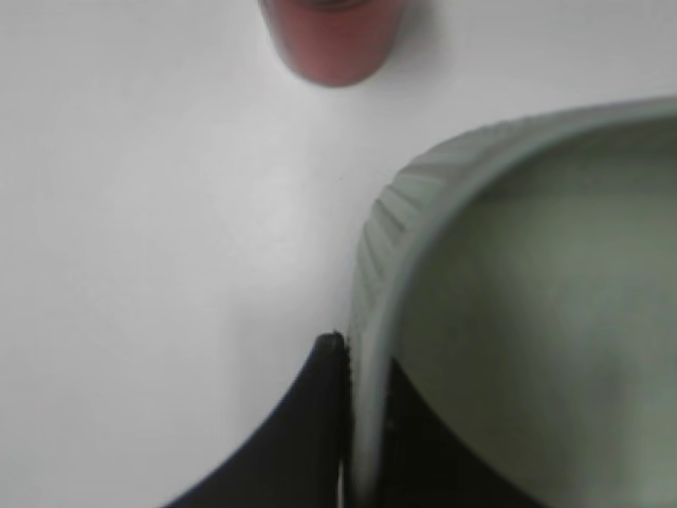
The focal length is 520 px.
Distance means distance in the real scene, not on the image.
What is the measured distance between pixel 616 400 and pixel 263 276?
0.465 ft

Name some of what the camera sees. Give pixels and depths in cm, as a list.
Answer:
- basket (497, 266): 15.8 cm

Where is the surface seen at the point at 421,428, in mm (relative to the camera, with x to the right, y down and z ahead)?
(12, 29, 80)

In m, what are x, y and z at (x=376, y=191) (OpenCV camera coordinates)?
(0.015, -0.021, 0.228)

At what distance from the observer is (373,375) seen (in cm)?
9.7

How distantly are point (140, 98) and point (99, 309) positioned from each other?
0.094 meters

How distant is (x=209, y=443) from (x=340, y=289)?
3.52 inches

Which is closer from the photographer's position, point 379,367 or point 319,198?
point 379,367

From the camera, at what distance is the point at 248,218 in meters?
0.230

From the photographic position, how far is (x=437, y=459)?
2.82 inches

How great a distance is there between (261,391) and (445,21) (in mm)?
181

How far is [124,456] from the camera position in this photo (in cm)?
23.2

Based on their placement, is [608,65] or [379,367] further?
[608,65]

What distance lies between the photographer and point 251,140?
9.02 inches

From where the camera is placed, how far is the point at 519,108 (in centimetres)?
22.7

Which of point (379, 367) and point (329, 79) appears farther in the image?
point (329, 79)

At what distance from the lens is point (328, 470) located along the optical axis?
7.5cm

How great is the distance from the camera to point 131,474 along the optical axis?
0.761 feet
